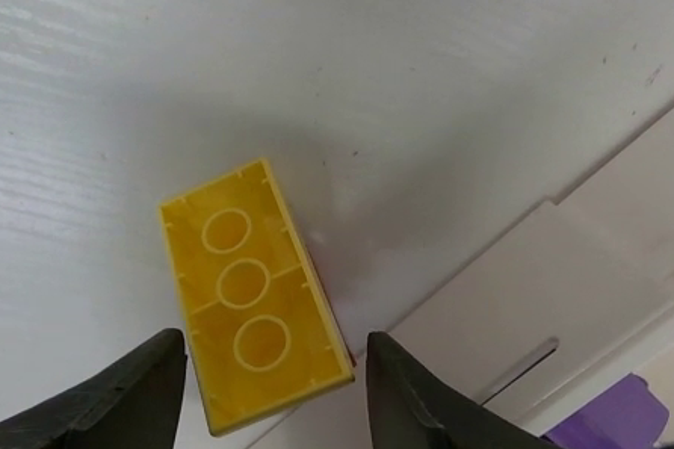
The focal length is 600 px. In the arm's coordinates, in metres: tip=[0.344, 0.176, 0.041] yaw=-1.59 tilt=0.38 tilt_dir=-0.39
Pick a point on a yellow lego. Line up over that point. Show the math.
Yellow lego: at (268, 346)
Where the gripper would land: (262, 286)
Offset right in the image ≈ -0.003 m
Offset up in the image ≈ 0.017 m, ignoring height (the point only appears below the landing spot because of the viewpoint)
Image right, in the arm's axes = (cos(yaw), sin(yaw)) = (cos(-1.59), sin(-1.59)) = (-0.019, -1.000)
Image up, in the arm's axes = (-sin(yaw), cos(yaw)) = (1.000, -0.019)
Move = offset right · image right + offset up · image up = -0.003 · (-0.019, -1.000) + 0.017 · (1.000, -0.019) = (0.017, 0.003) m
Target = tip + move = (0.344, 0.176) + (0.017, 0.003) = (0.361, 0.179) m
Distance to move = √(0.017² + 0.003²) = 0.017 m
Lined up already (within 0.02 m)? 0.017 < 0.02, so yes
